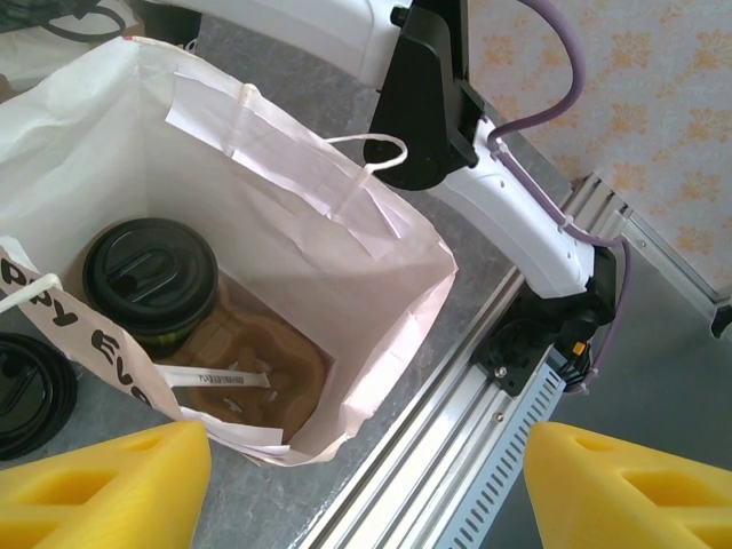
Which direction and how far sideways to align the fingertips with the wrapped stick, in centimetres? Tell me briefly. 9.6 cm left, approximately.
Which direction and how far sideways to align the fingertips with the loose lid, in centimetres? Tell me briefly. 25.3 cm left, approximately.
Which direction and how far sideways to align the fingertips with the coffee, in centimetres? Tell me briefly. 15.0 cm left, approximately.
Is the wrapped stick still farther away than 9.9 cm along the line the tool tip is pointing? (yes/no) yes
